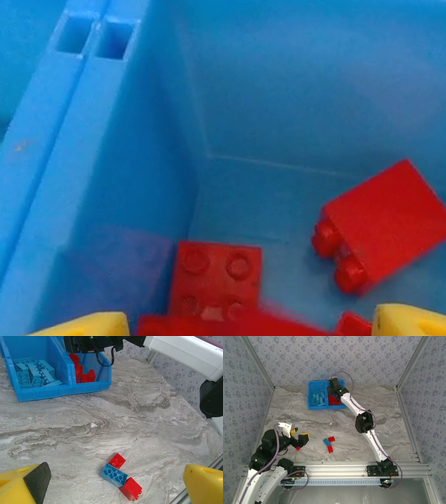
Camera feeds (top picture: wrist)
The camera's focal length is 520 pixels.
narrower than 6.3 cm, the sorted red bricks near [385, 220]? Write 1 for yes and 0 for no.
1
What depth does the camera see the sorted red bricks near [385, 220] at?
Looks like 18.3 cm.
